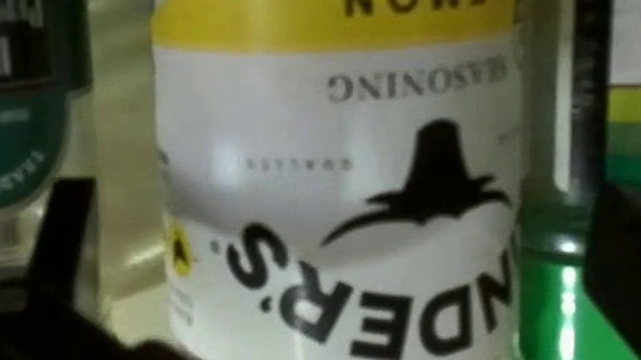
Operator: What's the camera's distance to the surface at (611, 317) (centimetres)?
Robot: 16.4 centimetres.
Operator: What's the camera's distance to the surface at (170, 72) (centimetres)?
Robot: 15.4 centimetres.
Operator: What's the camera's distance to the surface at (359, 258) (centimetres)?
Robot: 14.9 centimetres.
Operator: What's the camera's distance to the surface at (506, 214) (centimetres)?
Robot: 16.4 centimetres.
